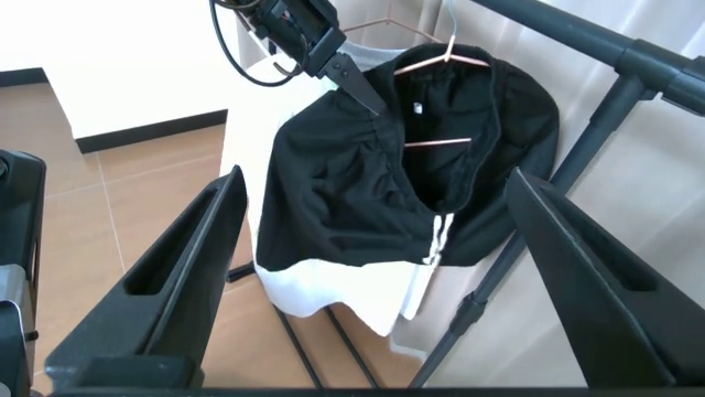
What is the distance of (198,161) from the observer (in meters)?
1.93

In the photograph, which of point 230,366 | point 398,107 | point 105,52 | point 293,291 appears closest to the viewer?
point 398,107

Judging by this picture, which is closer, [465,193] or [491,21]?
[465,193]

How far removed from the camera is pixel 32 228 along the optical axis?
0.45m

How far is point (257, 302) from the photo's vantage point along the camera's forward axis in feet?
4.50

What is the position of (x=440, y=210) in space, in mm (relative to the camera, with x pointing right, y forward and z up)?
(133, 520, -16)

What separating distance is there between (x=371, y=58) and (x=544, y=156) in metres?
0.29

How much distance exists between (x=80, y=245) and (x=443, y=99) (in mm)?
1591

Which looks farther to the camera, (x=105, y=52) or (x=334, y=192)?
(x=105, y=52)

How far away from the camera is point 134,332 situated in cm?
7.8

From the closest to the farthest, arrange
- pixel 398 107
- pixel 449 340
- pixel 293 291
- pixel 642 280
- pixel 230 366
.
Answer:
pixel 642 280
pixel 398 107
pixel 449 340
pixel 293 291
pixel 230 366

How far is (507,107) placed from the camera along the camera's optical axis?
1.521ft

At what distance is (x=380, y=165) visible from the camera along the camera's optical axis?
0.50 m

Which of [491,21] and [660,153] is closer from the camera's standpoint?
[660,153]

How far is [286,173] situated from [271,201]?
8.6cm

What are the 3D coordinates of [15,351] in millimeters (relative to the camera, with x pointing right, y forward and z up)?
(-349, 366, -159)

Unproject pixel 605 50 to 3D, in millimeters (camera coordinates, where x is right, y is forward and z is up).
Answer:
(206, 281, 120)

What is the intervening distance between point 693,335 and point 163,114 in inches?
88.87

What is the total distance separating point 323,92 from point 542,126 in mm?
321

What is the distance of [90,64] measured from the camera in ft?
5.27

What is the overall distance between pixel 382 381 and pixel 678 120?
109.5cm

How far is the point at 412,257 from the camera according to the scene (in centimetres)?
58.2

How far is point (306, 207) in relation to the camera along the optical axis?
1.777 feet
